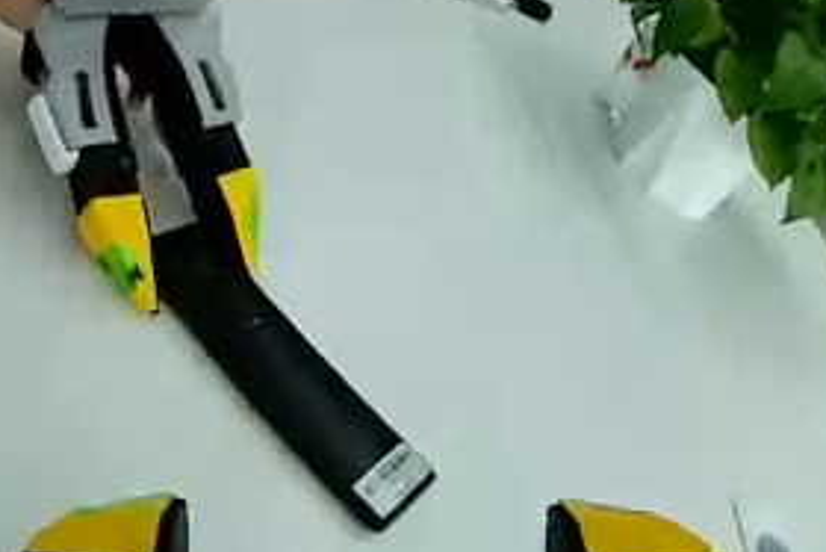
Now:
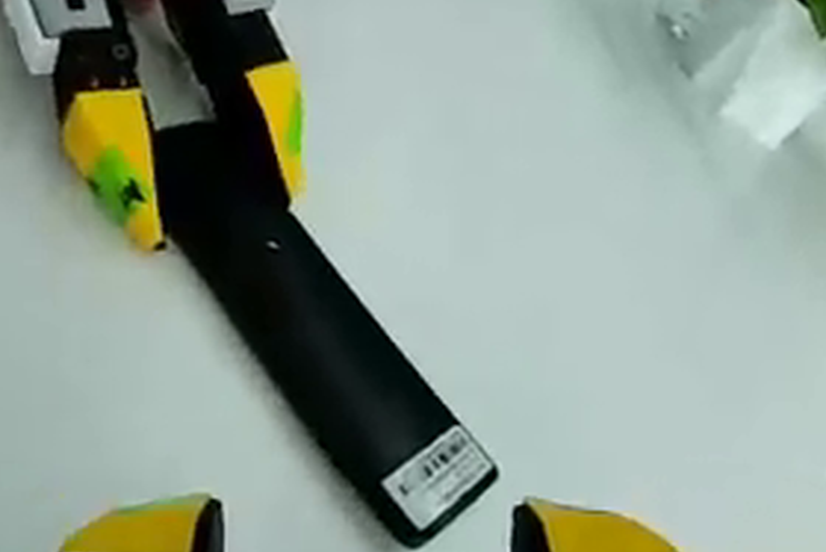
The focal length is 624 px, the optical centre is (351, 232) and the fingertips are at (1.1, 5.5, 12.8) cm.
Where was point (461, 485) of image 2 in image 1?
[408, 485]
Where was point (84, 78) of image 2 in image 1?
[96, 182]
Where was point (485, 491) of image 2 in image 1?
[427, 488]
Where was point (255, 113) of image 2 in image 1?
[224, 210]
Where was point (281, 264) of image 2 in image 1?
[264, 334]
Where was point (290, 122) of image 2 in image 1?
[253, 214]
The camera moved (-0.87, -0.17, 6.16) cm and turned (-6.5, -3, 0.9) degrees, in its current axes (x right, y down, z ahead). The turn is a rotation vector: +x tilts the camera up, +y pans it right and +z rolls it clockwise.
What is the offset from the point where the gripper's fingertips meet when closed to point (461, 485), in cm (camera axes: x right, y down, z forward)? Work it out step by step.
Match in image 1: (408, 485)
Lens distortion: noticeable, but triangulation still works here
Corrected for the turn = (408, 485) rotated by (6.5, 3, -0.9) degrees = (442, 406)
Parallax in y = 406 − 485 = -79 px
Pixels from centre = 406 − 232 = 174 px
Depth = (focal length × move down − pixels from centre × move ahead) / parallax = (624 × (-0.17) − 174 × 6.16) / (-79) = (-106.08 − 1071.84) / (-79) = -1177.92 / (-79) = 14.9 cm
Right of the camera ≈ 2.8 cm
Down from the camera ≈ 6.5 cm
Offset = (right, down, depth) − fingertips = (2.8, 6.5, 14.9) − (1.1, 5.5, 12.8) = (1.7, 1.0, 2.1) cm
Between the fingers? no
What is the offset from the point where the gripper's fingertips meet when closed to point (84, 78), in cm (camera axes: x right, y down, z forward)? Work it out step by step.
Match in image 1: (96, 182)
Lens distortion: too large to triangulate
Estimated depth ≈ 16.4 cm
Right of the camera ≈ -7.7 cm
Down from the camera ≈ -4.5 cm
Offset = (right, down, depth) − fingertips = (-7.7, -4.5, 16.4) − (1.1, 5.5, 12.8) = (-8.8, -10.0, 3.6) cm
Between the fingers? no
